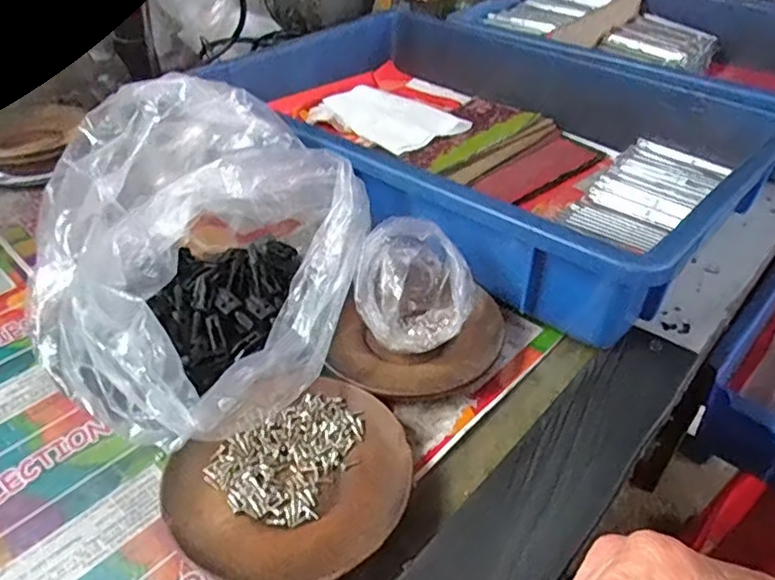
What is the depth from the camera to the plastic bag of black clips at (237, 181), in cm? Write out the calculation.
Edges: (171, 74), (171, 450)
Real span parallel to the image plane ≈ 23.1 cm
Apparent span = 450 − 74 = 376 px
Focal length ≈ 590 px
Depth = focal length × real span / apparent span = 590 × 23.1 / 376 = 36.2 cm
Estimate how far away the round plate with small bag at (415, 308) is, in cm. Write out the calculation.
Edges: (415, 217), (415, 399)
Real span parallel to the image plane ≈ 10.8 cm
Apparent span = 399 − 217 = 182 px
Depth = focal length × real span / apparent span = 590 × 10.8 / 182 = 35.0 cm
